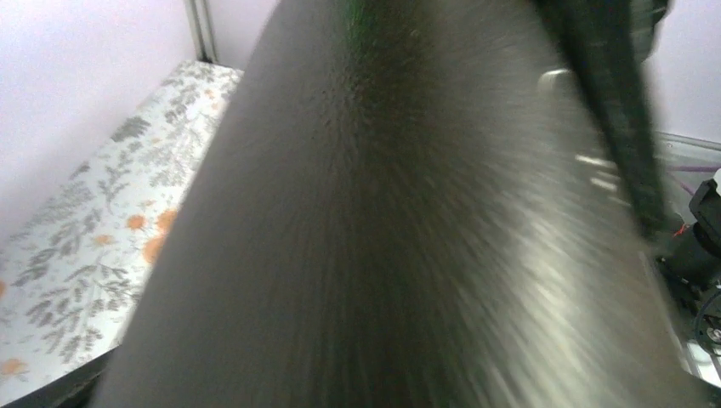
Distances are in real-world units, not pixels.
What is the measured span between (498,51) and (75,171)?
56.1 cm

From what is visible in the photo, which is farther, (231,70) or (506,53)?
(231,70)

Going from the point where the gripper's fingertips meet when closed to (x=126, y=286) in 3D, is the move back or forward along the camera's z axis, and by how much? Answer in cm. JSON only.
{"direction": "forward", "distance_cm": 28.7}

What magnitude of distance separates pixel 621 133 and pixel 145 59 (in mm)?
651

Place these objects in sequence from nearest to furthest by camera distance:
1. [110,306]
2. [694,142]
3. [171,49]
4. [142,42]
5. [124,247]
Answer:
1. [110,306]
2. [124,247]
3. [142,42]
4. [171,49]
5. [694,142]

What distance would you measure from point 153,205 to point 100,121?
155mm

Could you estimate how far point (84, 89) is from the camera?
0.46 m

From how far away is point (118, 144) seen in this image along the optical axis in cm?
50.8

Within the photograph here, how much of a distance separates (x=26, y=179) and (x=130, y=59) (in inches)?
8.57

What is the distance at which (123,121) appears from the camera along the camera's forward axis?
1.761 feet

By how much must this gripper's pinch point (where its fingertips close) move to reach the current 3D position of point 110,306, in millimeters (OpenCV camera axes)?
(-255, 70, 272)

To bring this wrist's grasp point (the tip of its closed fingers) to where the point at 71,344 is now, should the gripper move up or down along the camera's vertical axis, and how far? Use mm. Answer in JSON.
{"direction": "down", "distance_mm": 98}

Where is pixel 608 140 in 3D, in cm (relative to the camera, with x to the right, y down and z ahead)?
(4.2, -1.1, 6.2)

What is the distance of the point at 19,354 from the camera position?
33.1 centimetres

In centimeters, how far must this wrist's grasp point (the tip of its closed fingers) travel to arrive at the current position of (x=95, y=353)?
36.4

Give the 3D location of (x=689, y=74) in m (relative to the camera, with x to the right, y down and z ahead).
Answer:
(0.538, -0.211, 0.598)

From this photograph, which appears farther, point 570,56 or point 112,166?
point 112,166

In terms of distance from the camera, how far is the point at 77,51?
43.5cm

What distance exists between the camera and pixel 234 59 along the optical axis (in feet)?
2.31

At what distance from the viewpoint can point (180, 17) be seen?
0.61 m

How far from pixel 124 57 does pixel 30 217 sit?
0.24 metres

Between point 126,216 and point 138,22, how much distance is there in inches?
11.42

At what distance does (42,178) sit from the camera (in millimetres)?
426

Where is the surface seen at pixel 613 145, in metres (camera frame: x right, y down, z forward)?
(0.043, -0.010, 0.062)

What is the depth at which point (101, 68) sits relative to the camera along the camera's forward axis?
0.48 m

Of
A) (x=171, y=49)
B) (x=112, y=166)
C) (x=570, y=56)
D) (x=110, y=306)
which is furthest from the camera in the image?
(x=171, y=49)

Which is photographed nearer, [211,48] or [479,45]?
[479,45]
